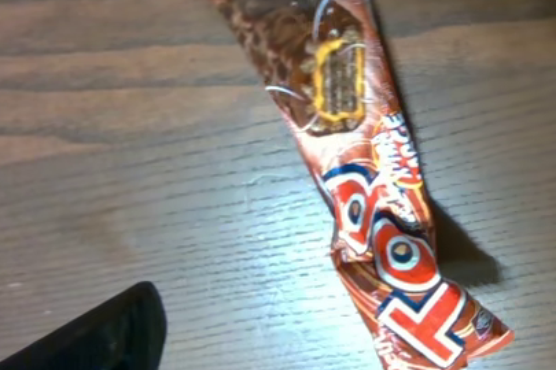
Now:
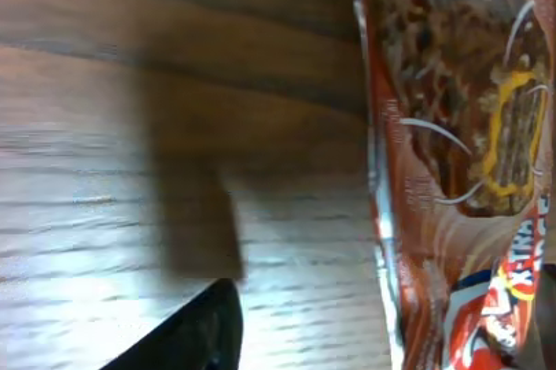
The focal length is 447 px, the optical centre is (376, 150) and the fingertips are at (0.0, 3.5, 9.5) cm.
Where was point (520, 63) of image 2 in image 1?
[330, 36]
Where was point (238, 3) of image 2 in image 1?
[180, 38]
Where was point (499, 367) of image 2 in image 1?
[396, 235]
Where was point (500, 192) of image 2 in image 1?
[333, 118]
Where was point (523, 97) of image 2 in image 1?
[338, 56]
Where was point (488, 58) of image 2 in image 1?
[300, 40]
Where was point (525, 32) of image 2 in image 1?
[328, 15]
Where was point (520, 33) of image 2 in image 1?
[324, 17]
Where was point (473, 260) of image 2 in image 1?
[327, 164]
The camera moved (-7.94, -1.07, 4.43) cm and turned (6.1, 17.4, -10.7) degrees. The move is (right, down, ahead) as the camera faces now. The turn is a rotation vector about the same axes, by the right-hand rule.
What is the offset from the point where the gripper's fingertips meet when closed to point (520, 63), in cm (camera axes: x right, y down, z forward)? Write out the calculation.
Same point in image 1: (330, 36)
Lens distortion: small
Corrected for the turn = (330, 36) rotated by (-6.1, -17.4, 10.7) degrees = (207, 59)
Shift in x = 207 - 520 = -313 px
Pixels from centre = 207 - 376 = -169 px
Depth = (focal length * move right - pixels from centre * move ahead) / shift = (447 * (-7.94) - (-169) * 4.43) / (-313) = (-3549.18 - (-748.67)) / (-313) = -2800.51 / (-313) = 8.9 cm
Right of the camera = (x - centre x) * depth / focal length = (520 - 376) * 8.9 / 447 = 2.9 cm
Down from the camera = (y - centre y) * depth / focal length = (63 - 150) * 8.9 / 447 = -1.7 cm
Offset = (right, down, depth) - fingertips = (2.9, -1.7, 8.9) - (0.0, 3.5, 9.5) = (2.9, -5.2, -0.6) cm
Would closing now pinch that exact spot? no
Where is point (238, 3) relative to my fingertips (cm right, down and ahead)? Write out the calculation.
Same point in image 1: (180, 38)
Lens distortion: small
Corrected for the turn = (180, 38) rotated by (-6.1, -17.4, 10.7) degrees = (23, 16)
Shift in x = 23 - 238 = -215 px
Pixels from centre = 23 - 376 = -353 px
Depth = (focal length * move right - pixels from centre * move ahead) / shift = (447 * (-7.94) - (-353) * 4.43) / (-215) = (-3549.18 - (-1563.79)) / (-215) = -1985.39 / (-215) = 9.2 cm
Right of the camera = (x - centre x) * depth / focal length = (238 - 376) * 9.2 / 447 = -2.8 cm
Down from the camera = (y - centre y) * depth / focal length = (3 - 150) * 9.2 / 447 = -3.0 cm
Offset = (right, down, depth) - fingertips = (-2.8, -3.0, 9.2) - (0.0, 3.5, 9.5) = (-2.8, -6.5, -0.3) cm
Would closing now pinch that exact spot? no
